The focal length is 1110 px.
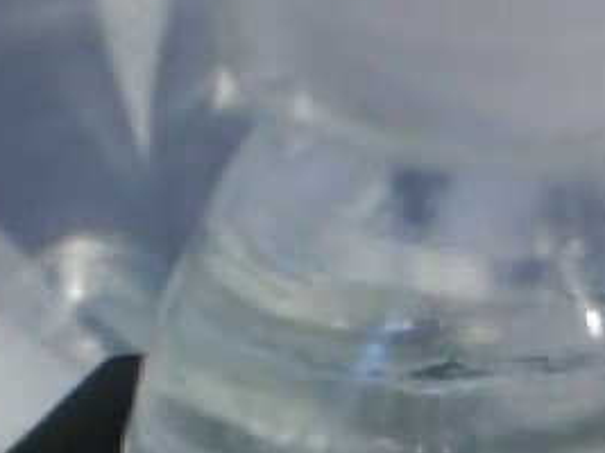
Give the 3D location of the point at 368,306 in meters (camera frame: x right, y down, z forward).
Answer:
(0.006, 0.008, 0.110)

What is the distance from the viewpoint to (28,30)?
0.101m

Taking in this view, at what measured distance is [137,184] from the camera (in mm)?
112

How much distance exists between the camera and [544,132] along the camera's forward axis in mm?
107

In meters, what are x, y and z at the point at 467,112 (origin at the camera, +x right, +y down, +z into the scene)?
(0.016, -0.011, 0.104)

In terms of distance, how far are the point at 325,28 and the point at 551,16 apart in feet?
0.067

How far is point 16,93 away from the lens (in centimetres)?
10.5

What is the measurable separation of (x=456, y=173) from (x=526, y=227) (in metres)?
0.010

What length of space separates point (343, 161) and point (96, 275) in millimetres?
30

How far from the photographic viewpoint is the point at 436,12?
3.77 inches

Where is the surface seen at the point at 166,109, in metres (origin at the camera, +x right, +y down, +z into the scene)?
(-0.013, -0.011, 0.107)

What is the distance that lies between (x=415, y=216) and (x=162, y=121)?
2.6 cm

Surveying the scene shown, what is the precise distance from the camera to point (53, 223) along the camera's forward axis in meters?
0.115

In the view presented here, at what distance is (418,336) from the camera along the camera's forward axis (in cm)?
10.9

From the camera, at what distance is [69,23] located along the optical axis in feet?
0.332

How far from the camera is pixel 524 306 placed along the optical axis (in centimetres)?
11.3
